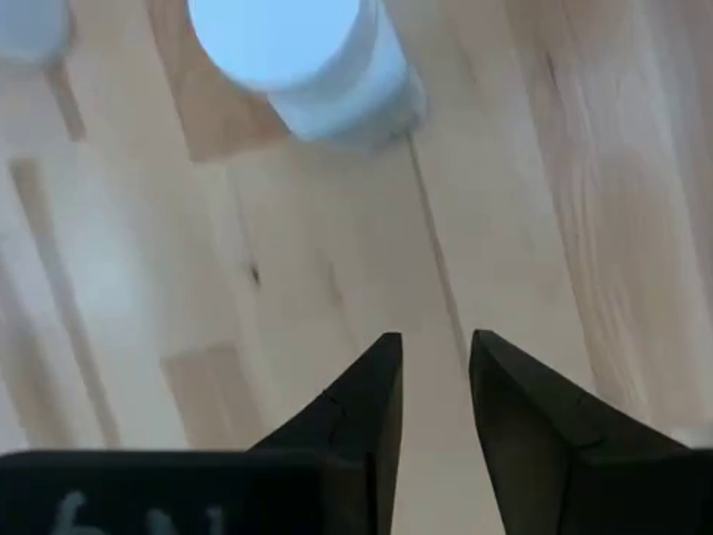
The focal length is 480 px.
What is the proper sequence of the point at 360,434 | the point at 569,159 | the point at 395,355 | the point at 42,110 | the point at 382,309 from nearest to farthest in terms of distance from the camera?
the point at 360,434 < the point at 395,355 < the point at 569,159 < the point at 382,309 < the point at 42,110

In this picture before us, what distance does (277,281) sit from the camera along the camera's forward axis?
0.668 ft

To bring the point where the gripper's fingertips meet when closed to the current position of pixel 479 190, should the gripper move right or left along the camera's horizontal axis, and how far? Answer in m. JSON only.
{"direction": "right", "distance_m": 0.027}

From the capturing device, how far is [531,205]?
17.4cm

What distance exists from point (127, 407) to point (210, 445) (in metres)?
0.04

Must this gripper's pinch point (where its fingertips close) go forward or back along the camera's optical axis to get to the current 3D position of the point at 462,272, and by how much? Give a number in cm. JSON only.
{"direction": "forward", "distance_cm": 7.6}

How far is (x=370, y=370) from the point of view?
84mm

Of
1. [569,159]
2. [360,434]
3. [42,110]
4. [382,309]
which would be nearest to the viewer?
[360,434]

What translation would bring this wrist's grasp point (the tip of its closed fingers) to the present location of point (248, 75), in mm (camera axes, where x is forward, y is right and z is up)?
(0, -42, 62)

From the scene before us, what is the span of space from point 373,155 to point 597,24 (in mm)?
90

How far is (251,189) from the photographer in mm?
200

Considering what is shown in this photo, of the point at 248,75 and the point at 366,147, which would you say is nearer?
the point at 248,75

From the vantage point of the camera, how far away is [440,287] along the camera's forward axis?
18.7 centimetres

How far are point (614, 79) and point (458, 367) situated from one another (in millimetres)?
119

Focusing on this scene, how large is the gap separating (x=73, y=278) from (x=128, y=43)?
0.345ft

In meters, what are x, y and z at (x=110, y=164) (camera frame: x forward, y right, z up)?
(0.215, -0.105, 0.044)

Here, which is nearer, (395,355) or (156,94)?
(395,355)

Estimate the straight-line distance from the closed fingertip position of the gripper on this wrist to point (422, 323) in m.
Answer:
0.08

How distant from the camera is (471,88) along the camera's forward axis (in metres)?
0.17

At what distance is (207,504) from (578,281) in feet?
0.54

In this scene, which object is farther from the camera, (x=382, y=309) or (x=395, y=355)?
(x=382, y=309)

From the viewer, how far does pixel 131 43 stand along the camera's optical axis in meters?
0.20

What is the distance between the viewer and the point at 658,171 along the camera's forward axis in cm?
16.2

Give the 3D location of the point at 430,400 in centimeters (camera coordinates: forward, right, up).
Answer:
(19.5, 3.0, -5.4)

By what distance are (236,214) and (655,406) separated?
180 millimetres

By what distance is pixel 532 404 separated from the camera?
69 mm

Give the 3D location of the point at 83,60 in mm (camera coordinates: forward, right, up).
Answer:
(211, -114, 87)
